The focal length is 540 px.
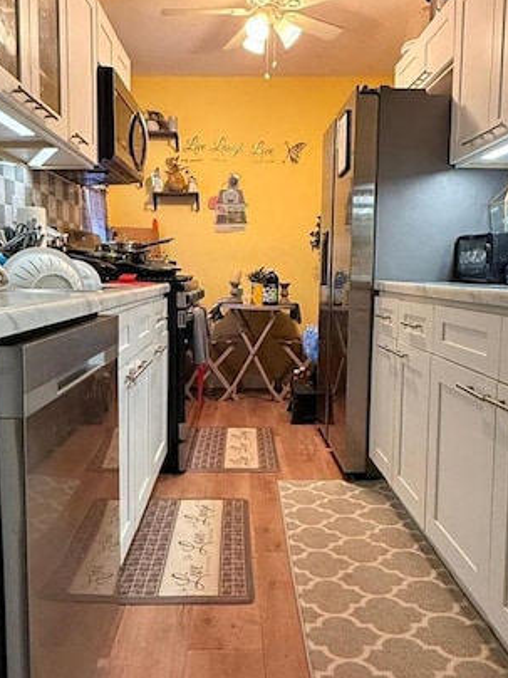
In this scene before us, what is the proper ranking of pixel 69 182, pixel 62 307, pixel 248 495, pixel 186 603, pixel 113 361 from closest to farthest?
pixel 62 307
pixel 113 361
pixel 186 603
pixel 248 495
pixel 69 182

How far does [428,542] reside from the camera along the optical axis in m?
2.02

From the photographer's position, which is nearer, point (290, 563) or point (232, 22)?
point (290, 563)

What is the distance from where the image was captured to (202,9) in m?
2.95

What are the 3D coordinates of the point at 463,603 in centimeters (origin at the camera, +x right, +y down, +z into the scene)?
(62, 78, 166)

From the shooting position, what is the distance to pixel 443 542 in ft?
5.56

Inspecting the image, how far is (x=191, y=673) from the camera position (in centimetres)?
135

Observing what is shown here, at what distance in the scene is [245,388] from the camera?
14.6 feet

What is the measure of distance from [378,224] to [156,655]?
6.19 ft

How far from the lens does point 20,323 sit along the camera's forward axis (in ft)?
2.57

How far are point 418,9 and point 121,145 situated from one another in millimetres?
1975

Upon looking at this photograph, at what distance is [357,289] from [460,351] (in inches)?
39.9

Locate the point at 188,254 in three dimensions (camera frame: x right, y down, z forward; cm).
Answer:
(-55, -72, 447)

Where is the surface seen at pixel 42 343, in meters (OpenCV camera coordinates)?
(-0.32, 0.00, 0.81)

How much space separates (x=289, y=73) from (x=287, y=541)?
3.60 metres

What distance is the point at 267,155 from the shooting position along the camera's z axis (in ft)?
14.3

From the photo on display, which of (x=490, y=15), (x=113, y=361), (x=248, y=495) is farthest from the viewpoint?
(x=248, y=495)

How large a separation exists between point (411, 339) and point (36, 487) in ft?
5.05

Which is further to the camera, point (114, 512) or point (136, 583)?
point (136, 583)

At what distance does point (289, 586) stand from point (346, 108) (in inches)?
83.4

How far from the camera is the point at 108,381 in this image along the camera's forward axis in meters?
1.29

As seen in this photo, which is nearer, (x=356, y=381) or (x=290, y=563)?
(x=290, y=563)

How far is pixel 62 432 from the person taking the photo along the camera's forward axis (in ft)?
3.08
